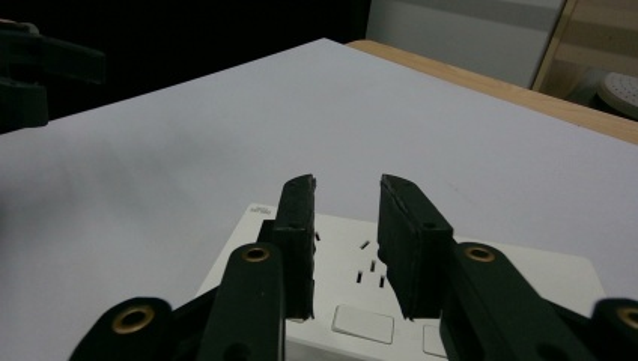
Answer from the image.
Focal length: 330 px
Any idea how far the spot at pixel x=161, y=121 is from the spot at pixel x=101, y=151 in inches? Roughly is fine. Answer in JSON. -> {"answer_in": 3}
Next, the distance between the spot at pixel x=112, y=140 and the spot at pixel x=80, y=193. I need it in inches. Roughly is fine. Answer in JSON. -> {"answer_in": 3}
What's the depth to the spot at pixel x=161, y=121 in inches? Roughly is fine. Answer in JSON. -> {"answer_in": 15}
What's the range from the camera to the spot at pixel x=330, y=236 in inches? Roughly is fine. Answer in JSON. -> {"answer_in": 8}
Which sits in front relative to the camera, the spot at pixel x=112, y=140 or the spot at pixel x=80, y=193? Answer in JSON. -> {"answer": "spot at pixel x=80, y=193"}
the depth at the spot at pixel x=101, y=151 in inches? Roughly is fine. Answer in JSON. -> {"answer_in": 13}
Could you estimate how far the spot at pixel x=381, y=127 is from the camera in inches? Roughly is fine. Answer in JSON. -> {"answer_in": 14}
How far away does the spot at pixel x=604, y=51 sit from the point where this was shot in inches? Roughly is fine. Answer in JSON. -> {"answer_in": 43}
